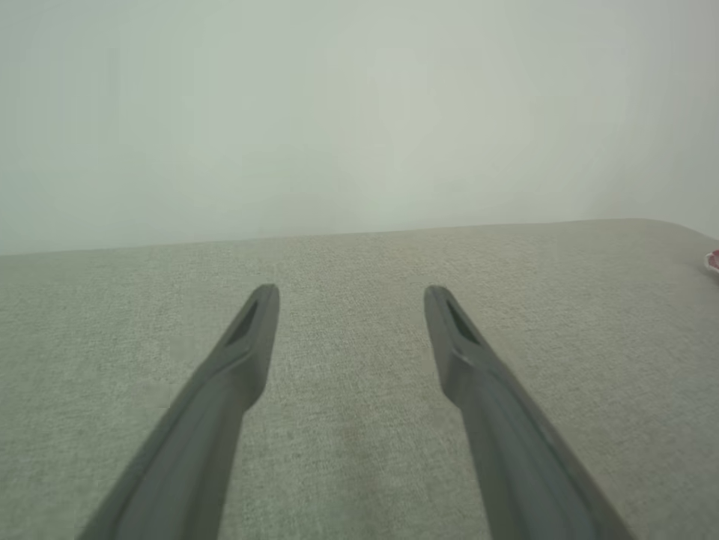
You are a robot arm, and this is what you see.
> Distance of pixel 42,17 from the lens, in inches?
It's roughly 12.6 inches from the lens.
> What depth does the camera see pixel 547,331 at, in inches?
About 9.4 inches.
> Which of the two, pixel 243,193 or pixel 48,398, is further from the camera?
Pixel 243,193 is the more distant one.
> Give an estimate of the distance between pixel 172,451 and pixel 547,331. Report lengths in inches.
That's roughly 9.4 inches.
> is pixel 172,451 closer than 4.9 inches to the camera
Yes or no?
Yes.
> Distance from camera to pixel 492,208: does it exceed 10 inches? Yes or no?
Yes.
> Along the viewing direction, how far away is pixel 63,478, in inches?
Roughly 4.6 inches from the viewpoint.
